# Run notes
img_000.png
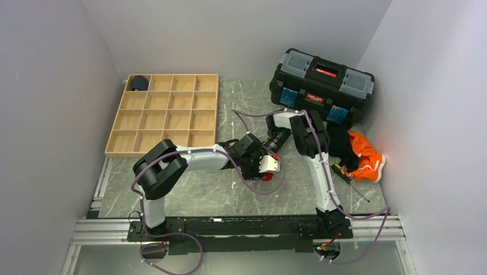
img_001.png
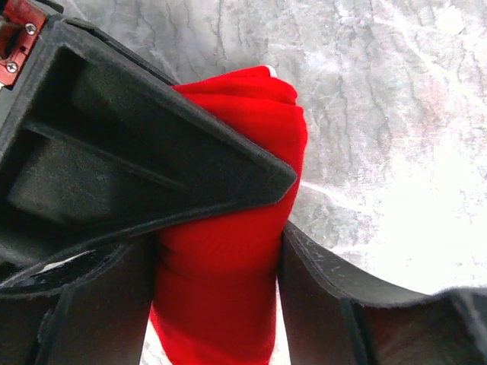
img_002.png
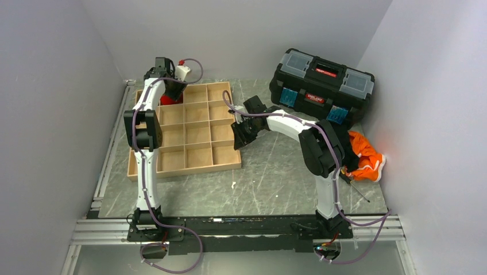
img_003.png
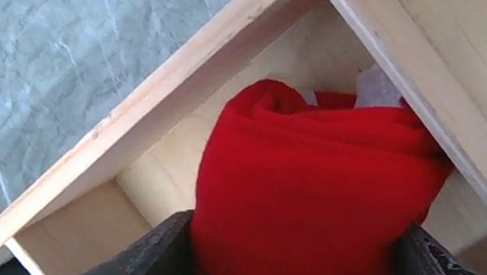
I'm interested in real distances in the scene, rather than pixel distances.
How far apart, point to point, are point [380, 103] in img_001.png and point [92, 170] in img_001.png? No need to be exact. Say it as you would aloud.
Eleven centimetres
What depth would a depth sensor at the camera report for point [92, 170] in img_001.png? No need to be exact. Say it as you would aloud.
Nine centimetres
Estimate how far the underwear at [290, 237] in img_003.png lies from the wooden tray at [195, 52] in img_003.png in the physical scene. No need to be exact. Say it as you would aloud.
Four centimetres
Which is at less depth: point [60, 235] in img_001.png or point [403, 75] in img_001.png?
Point [60, 235] in img_001.png
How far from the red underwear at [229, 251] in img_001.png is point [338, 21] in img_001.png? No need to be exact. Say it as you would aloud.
Ten centimetres
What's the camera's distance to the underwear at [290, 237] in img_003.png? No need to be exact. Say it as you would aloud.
Twelve centimetres
